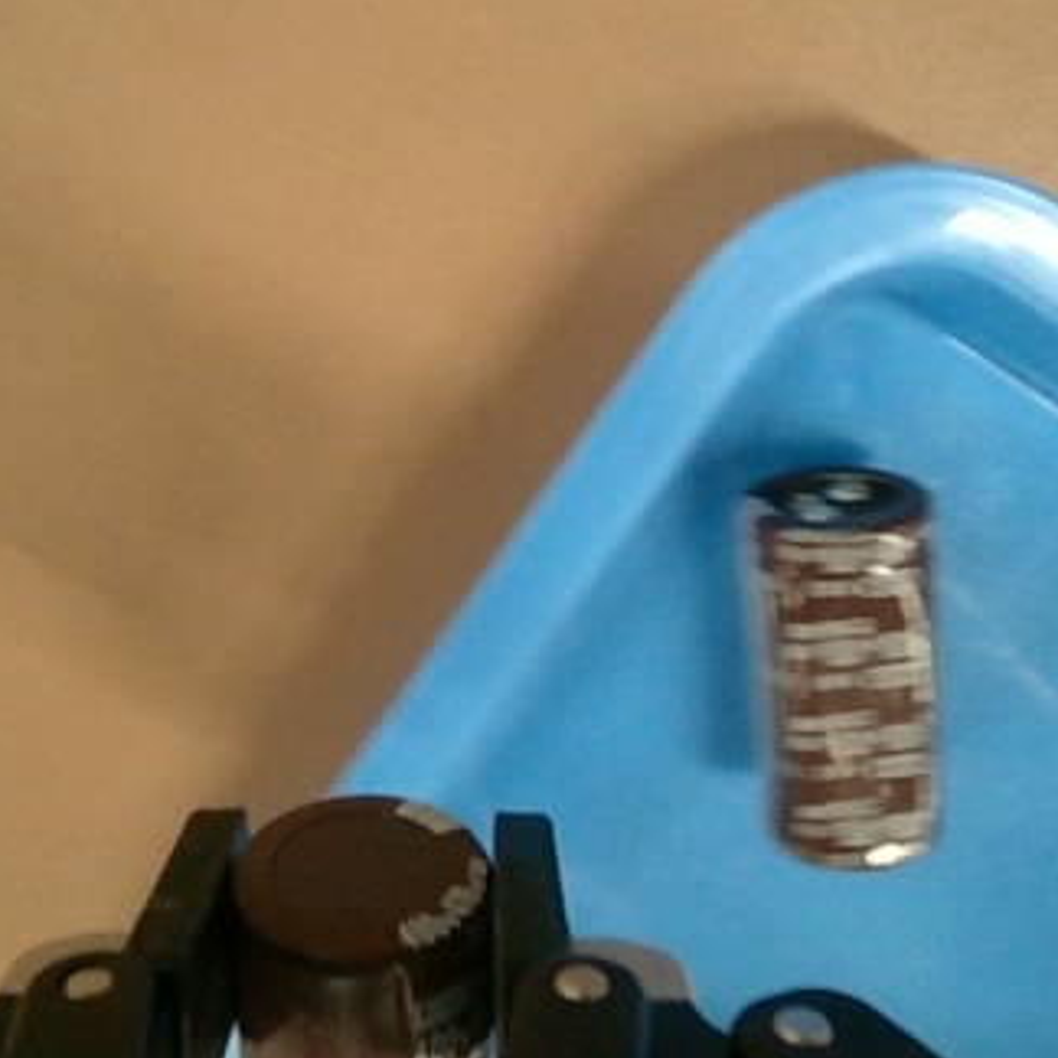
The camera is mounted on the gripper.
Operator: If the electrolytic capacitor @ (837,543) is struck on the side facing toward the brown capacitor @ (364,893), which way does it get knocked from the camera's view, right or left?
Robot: Right
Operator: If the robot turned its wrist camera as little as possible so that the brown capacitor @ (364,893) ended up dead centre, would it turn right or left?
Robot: Left
